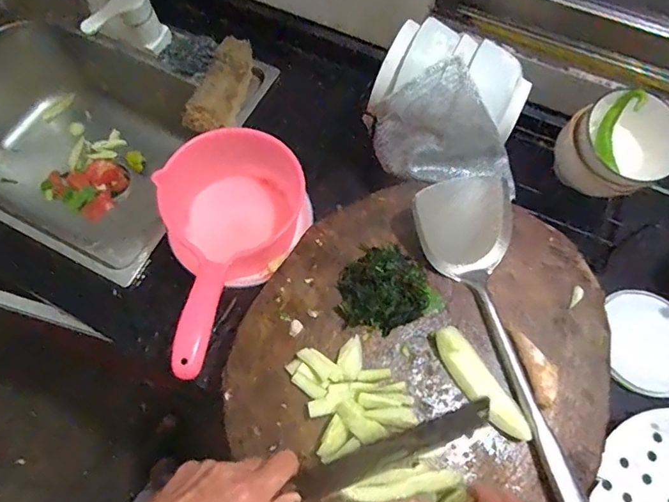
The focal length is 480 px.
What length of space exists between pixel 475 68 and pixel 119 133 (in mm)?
693

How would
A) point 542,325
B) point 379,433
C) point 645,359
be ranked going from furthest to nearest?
point 645,359, point 542,325, point 379,433

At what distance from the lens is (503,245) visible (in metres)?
0.549

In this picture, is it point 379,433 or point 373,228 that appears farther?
point 373,228

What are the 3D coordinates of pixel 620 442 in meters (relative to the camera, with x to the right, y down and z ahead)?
(0.316, 0.213, 0.553)

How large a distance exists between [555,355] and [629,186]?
219 mm

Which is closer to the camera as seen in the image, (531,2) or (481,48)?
(481,48)

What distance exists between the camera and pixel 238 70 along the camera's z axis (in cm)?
72.4

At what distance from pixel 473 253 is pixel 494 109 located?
166 mm

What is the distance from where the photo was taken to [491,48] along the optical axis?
0.568 metres

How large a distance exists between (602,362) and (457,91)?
0.328 m

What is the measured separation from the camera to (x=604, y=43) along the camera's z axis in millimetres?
675

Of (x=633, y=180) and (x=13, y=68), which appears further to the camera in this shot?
(x=13, y=68)

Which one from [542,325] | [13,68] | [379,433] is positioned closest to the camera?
[379,433]

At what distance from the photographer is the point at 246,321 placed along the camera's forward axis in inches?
20.02

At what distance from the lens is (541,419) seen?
0.484m

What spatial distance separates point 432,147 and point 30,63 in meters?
0.832

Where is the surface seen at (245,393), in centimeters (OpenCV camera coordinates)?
(-9.1, 14.4, 47.6)

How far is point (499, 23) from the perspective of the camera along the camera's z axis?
65.9cm

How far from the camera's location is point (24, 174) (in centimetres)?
101.2

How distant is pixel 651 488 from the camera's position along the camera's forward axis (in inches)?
21.06

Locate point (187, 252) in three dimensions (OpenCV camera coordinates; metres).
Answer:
(-0.194, 0.002, 0.617)
